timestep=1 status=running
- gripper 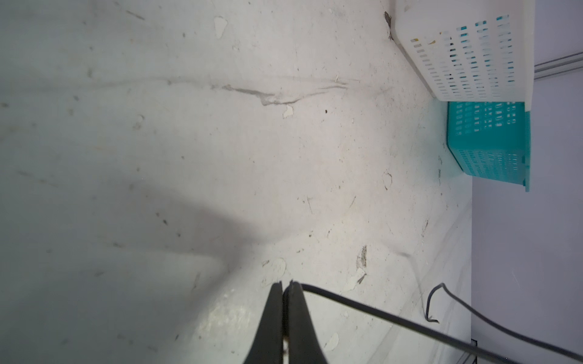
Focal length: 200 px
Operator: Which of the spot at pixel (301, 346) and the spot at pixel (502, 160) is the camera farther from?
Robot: The spot at pixel (502, 160).
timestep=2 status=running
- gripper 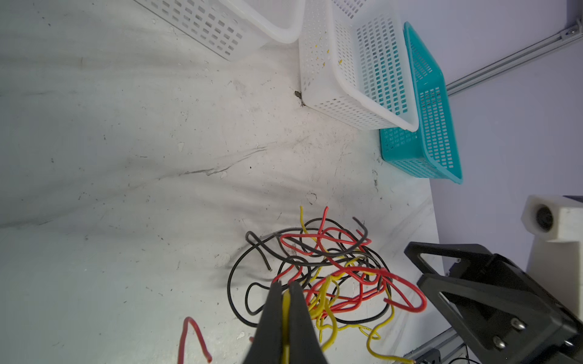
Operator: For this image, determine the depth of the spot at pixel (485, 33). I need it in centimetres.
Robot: Roughly 56.2 centimetres.
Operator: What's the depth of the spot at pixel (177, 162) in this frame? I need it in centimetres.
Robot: Roughly 22.5 centimetres.
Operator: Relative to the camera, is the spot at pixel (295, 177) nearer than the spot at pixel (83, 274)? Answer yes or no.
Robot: No.
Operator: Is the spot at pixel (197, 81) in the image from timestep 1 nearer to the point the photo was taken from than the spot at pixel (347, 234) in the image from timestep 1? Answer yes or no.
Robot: Yes.
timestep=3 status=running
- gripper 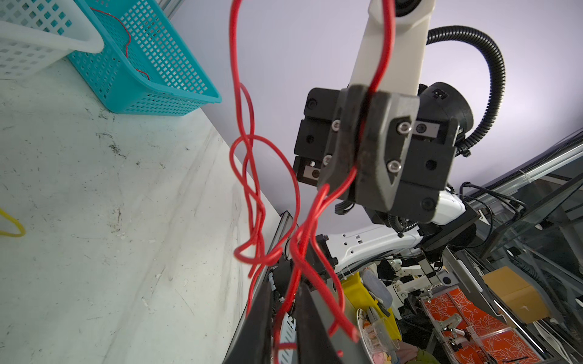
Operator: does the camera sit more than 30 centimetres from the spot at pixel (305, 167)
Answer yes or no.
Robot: No.
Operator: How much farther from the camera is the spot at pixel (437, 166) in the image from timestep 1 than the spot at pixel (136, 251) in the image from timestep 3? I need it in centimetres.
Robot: 8.5 centimetres.
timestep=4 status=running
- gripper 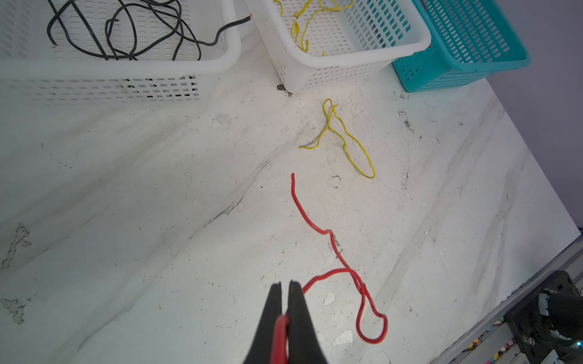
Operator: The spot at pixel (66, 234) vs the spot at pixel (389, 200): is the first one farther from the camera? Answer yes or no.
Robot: No.
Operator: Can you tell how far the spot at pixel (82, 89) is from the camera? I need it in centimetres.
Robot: Roughly 20.8 centimetres.
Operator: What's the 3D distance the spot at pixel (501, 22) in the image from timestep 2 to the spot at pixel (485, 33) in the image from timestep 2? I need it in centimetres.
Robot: Roughly 3.3 centimetres.
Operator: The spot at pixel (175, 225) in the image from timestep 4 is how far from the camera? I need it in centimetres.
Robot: Roughly 24.7 centimetres.
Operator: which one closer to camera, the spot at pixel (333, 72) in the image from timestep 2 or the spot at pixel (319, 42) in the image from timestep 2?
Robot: The spot at pixel (333, 72) in the image from timestep 2.
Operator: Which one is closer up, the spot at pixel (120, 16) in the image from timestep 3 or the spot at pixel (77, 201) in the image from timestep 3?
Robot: The spot at pixel (77, 201) in the image from timestep 3.
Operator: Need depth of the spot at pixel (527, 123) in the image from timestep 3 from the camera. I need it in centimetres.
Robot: Roughly 57.2 centimetres.
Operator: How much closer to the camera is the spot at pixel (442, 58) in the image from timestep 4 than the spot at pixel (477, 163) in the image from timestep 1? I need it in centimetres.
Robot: 7.6 centimetres.
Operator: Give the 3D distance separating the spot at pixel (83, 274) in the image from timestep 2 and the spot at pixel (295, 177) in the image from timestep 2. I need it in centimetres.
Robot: Roughly 25.1 centimetres.
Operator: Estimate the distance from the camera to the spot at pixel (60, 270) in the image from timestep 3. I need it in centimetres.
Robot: Roughly 20.2 centimetres.
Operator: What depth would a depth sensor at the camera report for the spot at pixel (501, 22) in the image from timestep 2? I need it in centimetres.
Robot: Roughly 53.3 centimetres.
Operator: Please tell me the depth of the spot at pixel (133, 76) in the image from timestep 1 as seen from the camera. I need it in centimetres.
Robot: Roughly 8.1 centimetres.
